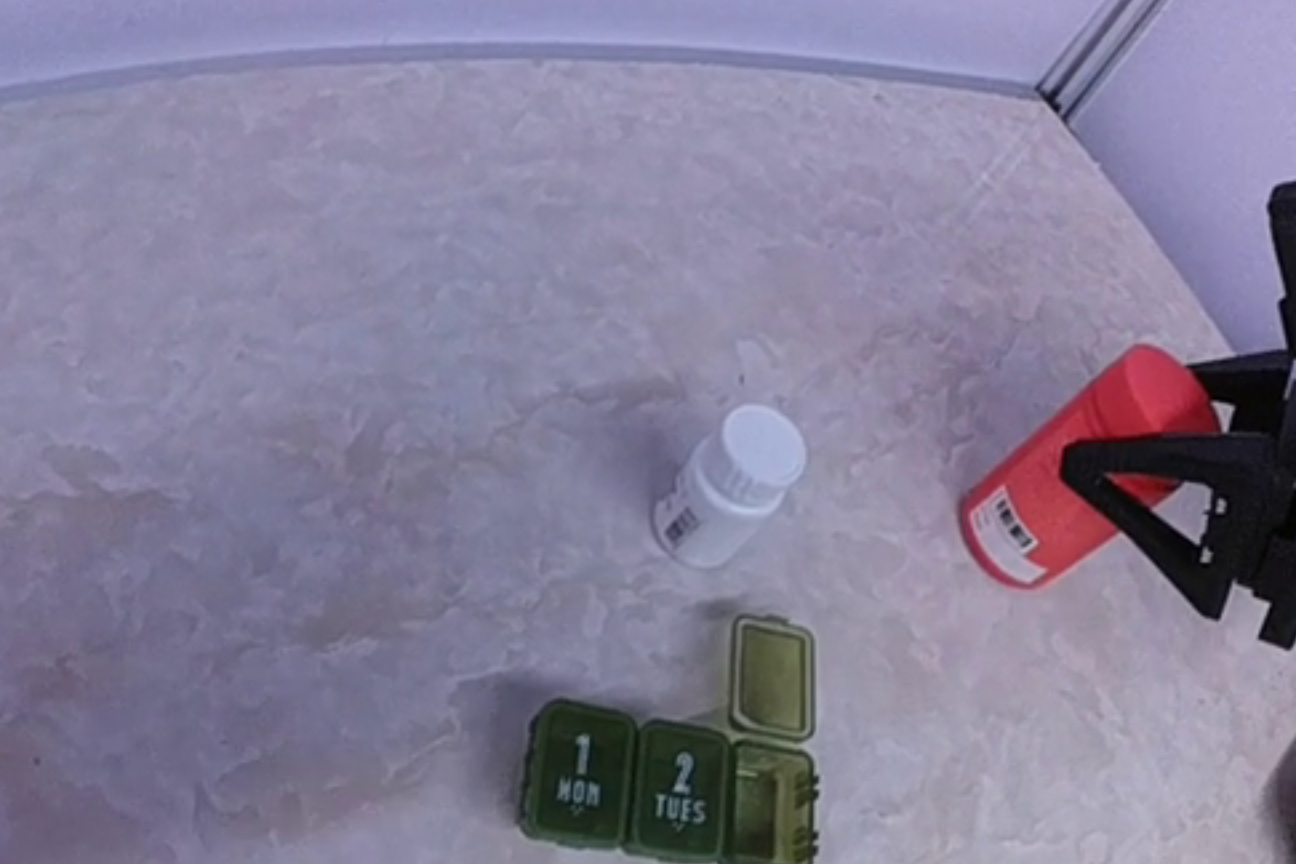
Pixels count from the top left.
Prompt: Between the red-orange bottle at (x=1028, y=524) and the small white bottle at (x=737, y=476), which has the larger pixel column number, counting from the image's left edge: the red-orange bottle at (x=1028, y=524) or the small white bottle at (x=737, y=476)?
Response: the red-orange bottle

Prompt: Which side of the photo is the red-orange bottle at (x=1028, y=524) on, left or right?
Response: right

